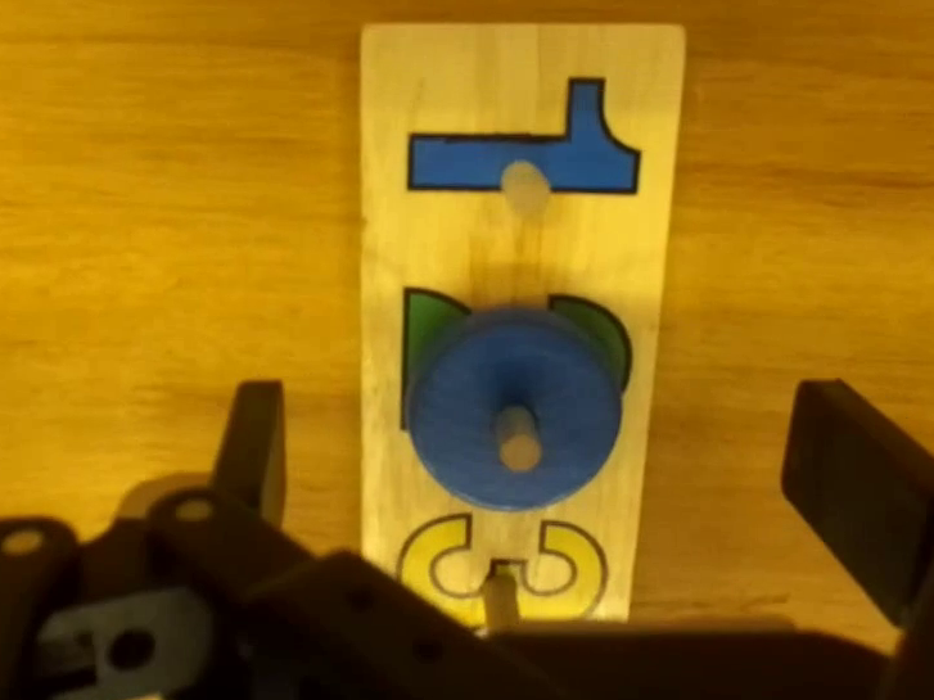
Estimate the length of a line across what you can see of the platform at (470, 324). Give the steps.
True span: about 5.7 cm
Edges: (360, 324), (659, 324)
Span in the image = 659 - 360 = 299 px
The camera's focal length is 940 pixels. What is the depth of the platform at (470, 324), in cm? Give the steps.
Depth = focal length * true span / span in the image = 940 * 5.7 / 299 = 17.9 cm
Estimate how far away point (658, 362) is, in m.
0.183
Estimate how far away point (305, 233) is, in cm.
17.8
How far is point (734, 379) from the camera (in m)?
0.184
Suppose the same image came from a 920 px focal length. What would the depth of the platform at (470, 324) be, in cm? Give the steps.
Depth = focal length * true span / span in the image = 920 * 5.7 / 299 = 17.5 cm
